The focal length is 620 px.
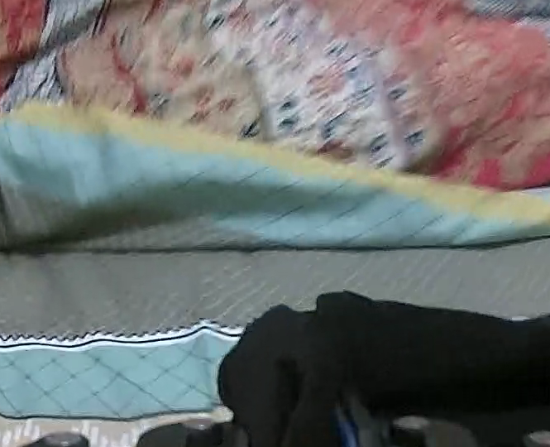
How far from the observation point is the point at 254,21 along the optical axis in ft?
2.51

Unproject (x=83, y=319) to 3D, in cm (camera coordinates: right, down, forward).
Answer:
(-16.0, 7.8, 49.5)

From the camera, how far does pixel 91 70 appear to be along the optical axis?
0.67 meters

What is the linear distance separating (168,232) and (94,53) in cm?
28.4

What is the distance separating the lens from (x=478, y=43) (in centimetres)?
67.2

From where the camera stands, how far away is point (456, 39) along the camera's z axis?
674 millimetres

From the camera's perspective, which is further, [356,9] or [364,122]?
[356,9]

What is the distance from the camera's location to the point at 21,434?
0.38 meters

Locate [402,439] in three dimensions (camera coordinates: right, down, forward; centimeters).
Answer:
(2.2, 3.8, 10.2)

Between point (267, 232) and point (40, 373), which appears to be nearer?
point (40, 373)

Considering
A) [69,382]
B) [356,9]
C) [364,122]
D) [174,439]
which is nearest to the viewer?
[174,439]

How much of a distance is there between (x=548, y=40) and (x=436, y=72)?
0.20m

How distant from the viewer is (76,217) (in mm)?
553

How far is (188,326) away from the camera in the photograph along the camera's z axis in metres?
0.48

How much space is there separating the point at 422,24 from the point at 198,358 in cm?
48.8

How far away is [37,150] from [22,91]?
0.16 m

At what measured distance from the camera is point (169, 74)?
0.65m

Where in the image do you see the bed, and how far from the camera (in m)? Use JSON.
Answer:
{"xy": [93, 279], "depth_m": 0.540}
